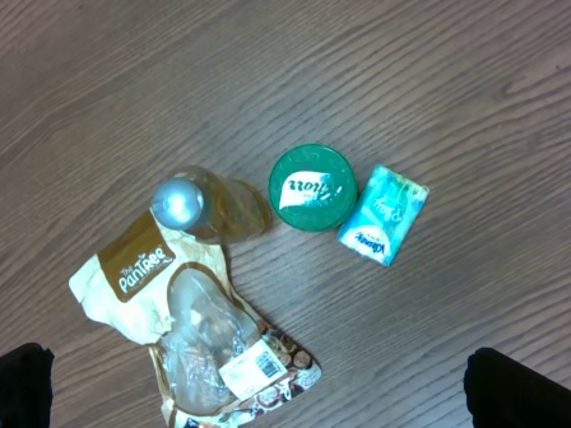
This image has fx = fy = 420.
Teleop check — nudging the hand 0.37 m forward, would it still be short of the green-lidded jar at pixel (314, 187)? No
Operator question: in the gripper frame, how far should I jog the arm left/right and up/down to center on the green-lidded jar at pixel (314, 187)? Right 0.031 m / down 0.034 m
